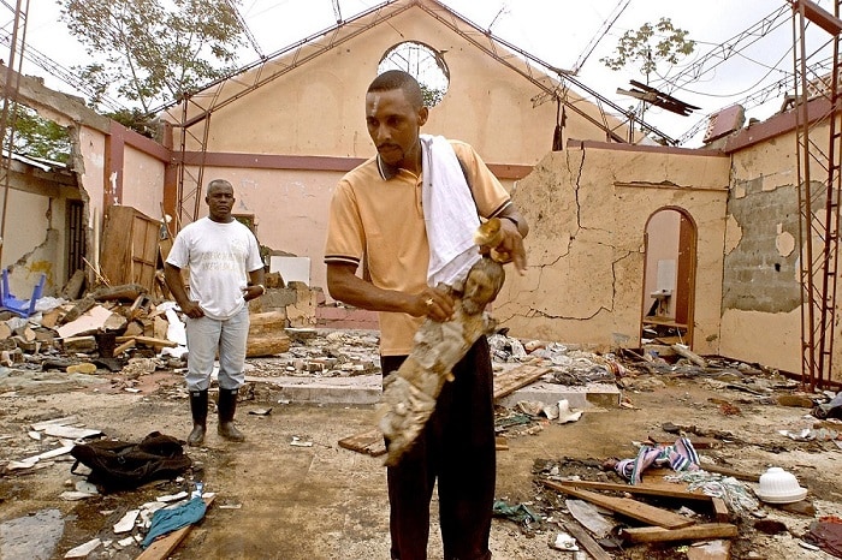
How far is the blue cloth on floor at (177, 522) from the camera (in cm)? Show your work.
Edge pixels: (141, 540), (206, 510)
True span ~ 38.5 cm
Span in the image = sqrt((206 - 141)**2 + (540 - 510)**2) = 72 px
Focal length ~ 580 px
Distance = focal length * true span / span in the image = 580 * 38.5 / 72 = 310.1 cm
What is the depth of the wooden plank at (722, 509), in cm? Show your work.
Edge pixels: (718, 497), (724, 522)
True span ~ 14.4 cm
Span in the image = sqrt((724 - 718)**2 + (522 - 497)**2) = 26 px
Distance = focal length * true span / span in the image = 580 * 14.4 / 26 = 321.2 cm
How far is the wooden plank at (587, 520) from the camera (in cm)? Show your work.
Edge pixels: (568, 499), (610, 534)
True span ~ 31.9 cm
Span in the image = sqrt((610 - 568)**2 + (534 - 499)**2) = 55 px
Distance = focal length * true span / span in the image = 580 * 31.9 / 55 = 336.4 cm
